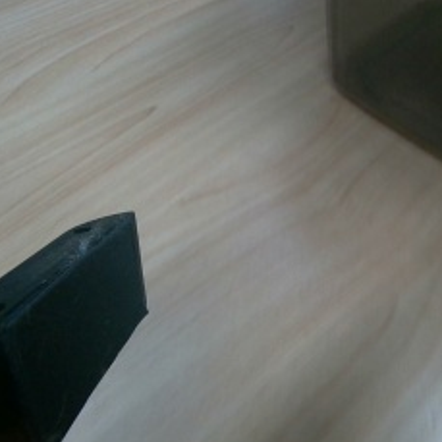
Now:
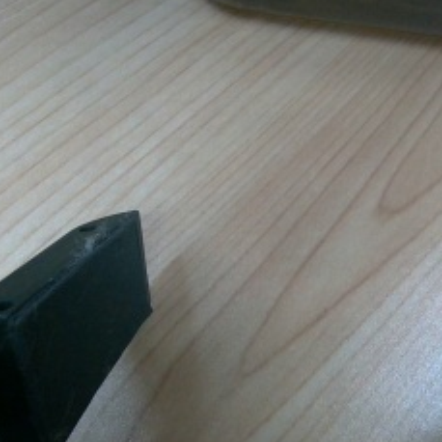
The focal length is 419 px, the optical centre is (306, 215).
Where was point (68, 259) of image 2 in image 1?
on the gripper
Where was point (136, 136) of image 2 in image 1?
out of view
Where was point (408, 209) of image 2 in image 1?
out of view
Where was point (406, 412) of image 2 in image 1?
out of view
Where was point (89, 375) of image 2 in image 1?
on the gripper
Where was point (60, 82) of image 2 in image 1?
out of view
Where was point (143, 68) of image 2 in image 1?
out of view
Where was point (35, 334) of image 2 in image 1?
on the gripper
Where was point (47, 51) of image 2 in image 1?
out of view
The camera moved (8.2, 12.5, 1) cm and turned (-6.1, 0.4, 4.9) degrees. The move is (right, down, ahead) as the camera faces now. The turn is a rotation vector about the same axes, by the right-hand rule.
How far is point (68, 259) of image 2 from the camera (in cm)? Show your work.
In image 1: it moves with the camera, so can't triangulate
Depth by eye: about 6.5 cm
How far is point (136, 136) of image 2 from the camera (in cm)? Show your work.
In image 1: out of view, so can't triangulate
Depth by eye: about 11.6 cm
